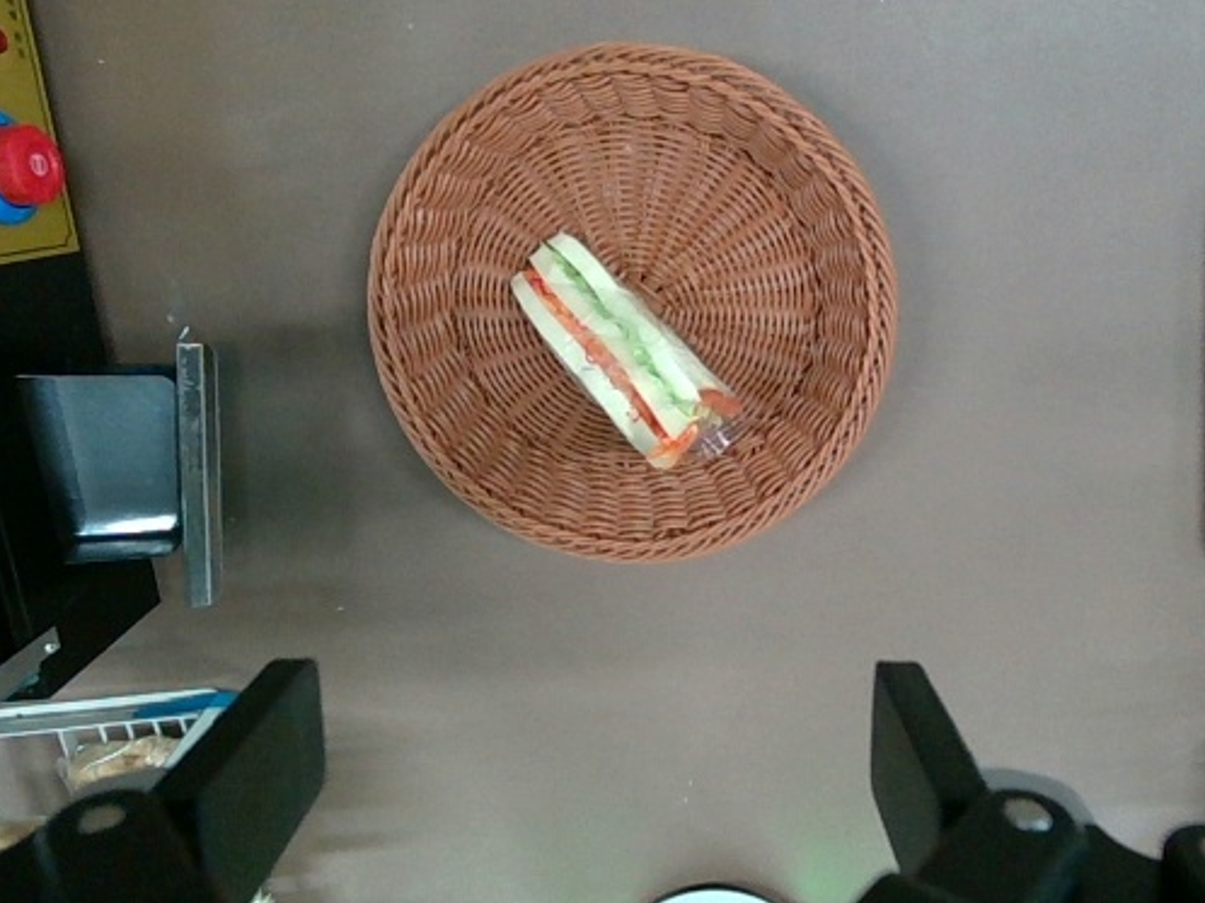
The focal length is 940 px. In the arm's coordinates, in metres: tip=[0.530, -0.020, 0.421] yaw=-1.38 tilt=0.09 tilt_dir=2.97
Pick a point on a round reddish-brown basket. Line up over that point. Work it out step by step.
Round reddish-brown basket: pixel (451, 146)
Going straight down, the gripper lands at: (670, 296)
Error right in the picture: about -0.114 m
Error up in the picture: about 0.088 m
Picture right, in the arm's axes = (cos(yaw), sin(yaw)) = (cos(-1.38), sin(-1.38)) = (0.190, -0.982)
Picture up, in the arm's axes = (-sin(yaw), cos(yaw)) = (0.982, 0.190)
Move = error right * picture right + error up * picture up = -0.114 * (0.190, -0.982) + 0.088 * (0.982, 0.190) = (0.065, 0.129) m
New position = tip + move = (0.530, -0.020) + (0.065, 0.129) = (0.595, 0.109) m
Distance to move = sqrt(0.065^2 + 0.129^2) = 0.144 m
Lined up before the move (within 0.02 m)? 0.144 >= 0.02, so no
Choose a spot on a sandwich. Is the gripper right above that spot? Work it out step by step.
Sandwich: pixel (623, 354)
Going straight down, the gripper lands at: (670, 296)
Error right in the picture: about -0.023 m
Error up in the picture: about -0.018 m
Picture right, in the arm's axes = (cos(yaw), sin(yaw)) = (cos(-1.38), sin(-1.38)) = (0.190, -0.982)
Picture up, in the arm's axes = (-sin(yaw), cos(yaw)) = (0.982, 0.190)
Move = error right * picture right + error up * picture up = -0.023 * (0.190, -0.982) + (-0.018) * (0.982, 0.190) = (-0.022, 0.019) m
New position = tip + move = (0.530, -0.020) + (-0.022, 0.019) = (0.508, -0.001) m
Distance to move = sqrt((-0.022)^2 + 0.019^2) = 0.029 m
Lined up (within 0.02 m)? 0.029 >= 0.02, so no
